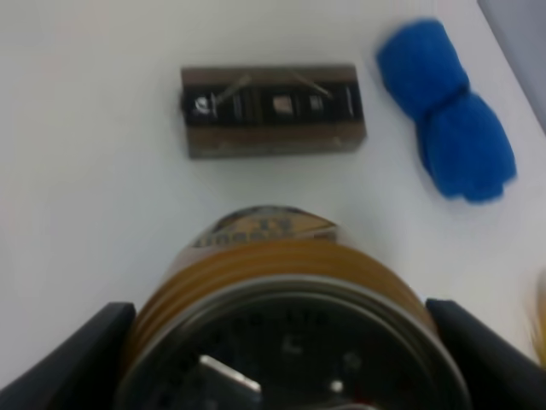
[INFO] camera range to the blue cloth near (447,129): 0.441 m
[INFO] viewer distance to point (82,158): 0.426 m
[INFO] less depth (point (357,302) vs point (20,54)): Point (357,302)
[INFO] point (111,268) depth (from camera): 0.408 m
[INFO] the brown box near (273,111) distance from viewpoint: 0.425 m
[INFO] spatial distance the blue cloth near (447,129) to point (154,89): 0.255 m
